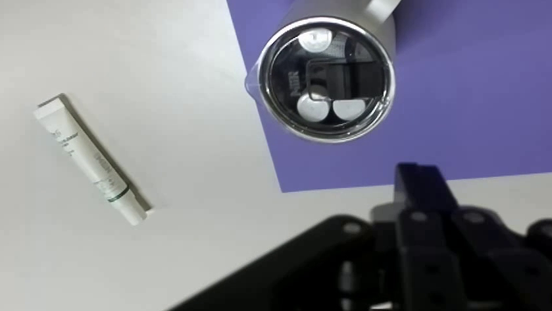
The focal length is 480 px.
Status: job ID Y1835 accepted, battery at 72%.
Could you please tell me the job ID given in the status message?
The job ID is Y1835.

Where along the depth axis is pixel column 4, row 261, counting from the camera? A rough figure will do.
24 inches

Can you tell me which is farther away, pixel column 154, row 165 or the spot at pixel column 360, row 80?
pixel column 154, row 165

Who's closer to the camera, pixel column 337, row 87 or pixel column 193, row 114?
pixel column 337, row 87

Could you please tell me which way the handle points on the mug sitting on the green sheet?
The sheet under the mug is actually purple, and the mug's handle points toward the top right of the photo.

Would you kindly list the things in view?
Lidded mug, small tube, coloured sheet, pale surface, black gripper

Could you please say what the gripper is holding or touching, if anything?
Nothing that can be seen

